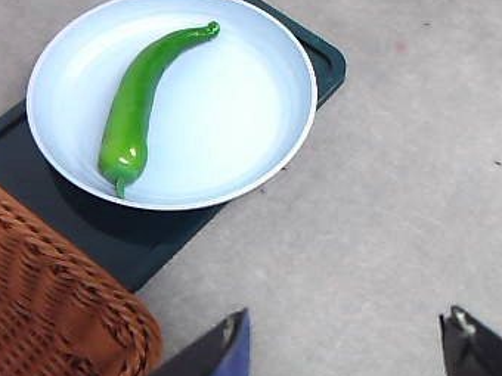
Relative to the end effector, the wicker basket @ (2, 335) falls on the left.
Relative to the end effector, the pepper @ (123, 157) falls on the left.
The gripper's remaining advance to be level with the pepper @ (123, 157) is 31 cm.
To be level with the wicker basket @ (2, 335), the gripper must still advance 23 cm.
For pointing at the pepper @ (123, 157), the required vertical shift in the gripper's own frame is down.
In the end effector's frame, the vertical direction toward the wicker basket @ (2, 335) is down.
